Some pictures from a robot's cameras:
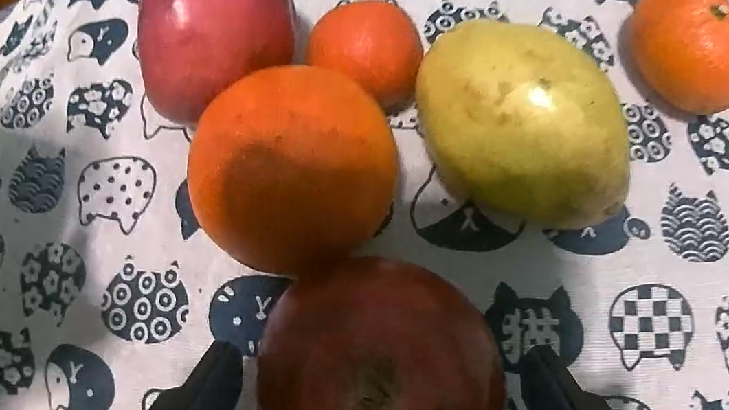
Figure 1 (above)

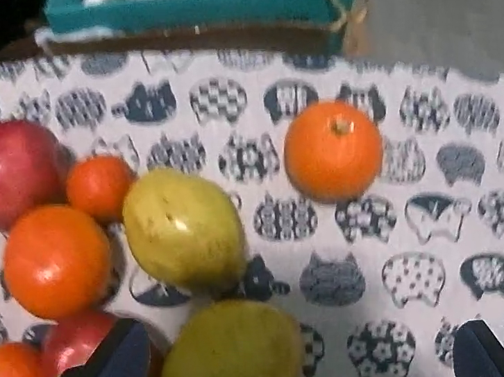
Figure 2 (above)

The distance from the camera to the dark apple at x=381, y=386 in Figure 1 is 0.086 meters.
